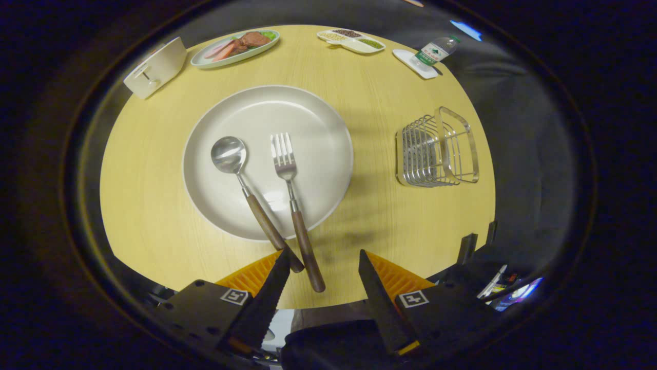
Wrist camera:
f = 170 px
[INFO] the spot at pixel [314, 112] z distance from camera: 19 centimetres
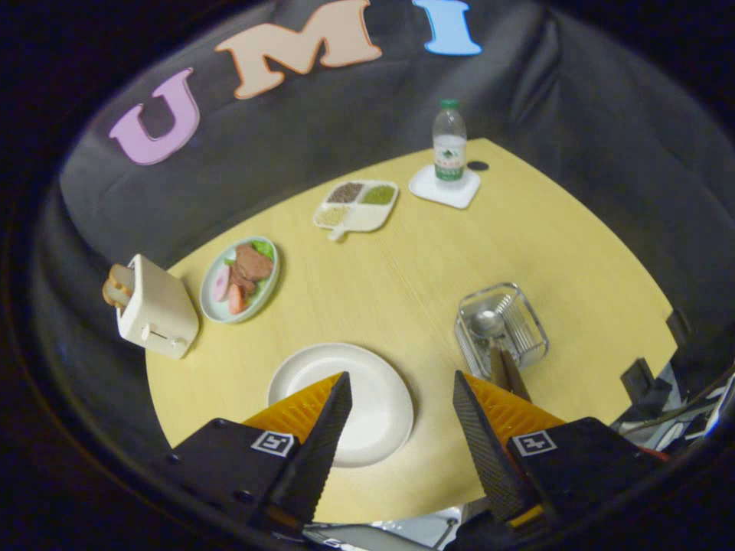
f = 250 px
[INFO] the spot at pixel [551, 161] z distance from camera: 71 centimetres
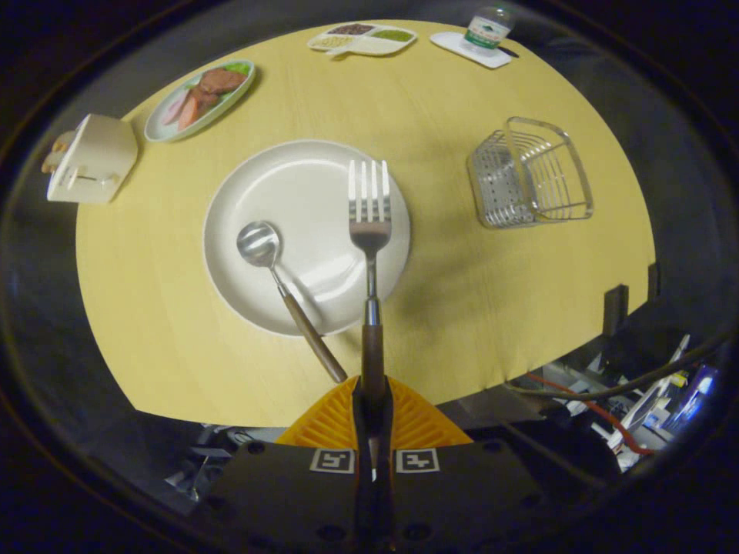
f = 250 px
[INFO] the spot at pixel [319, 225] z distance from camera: 24 centimetres
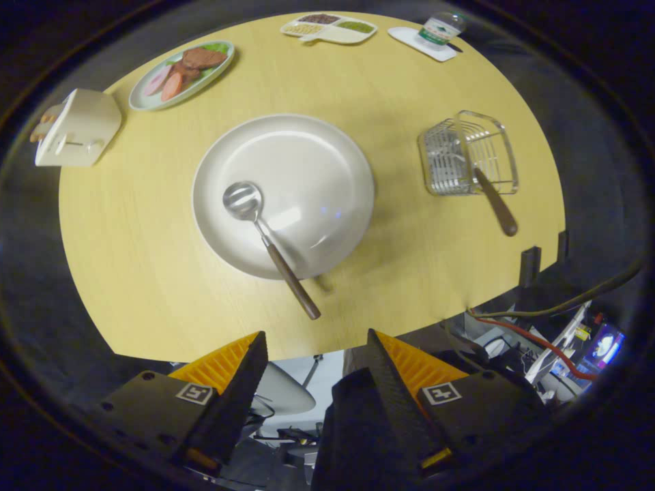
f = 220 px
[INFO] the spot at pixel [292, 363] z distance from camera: 109 centimetres
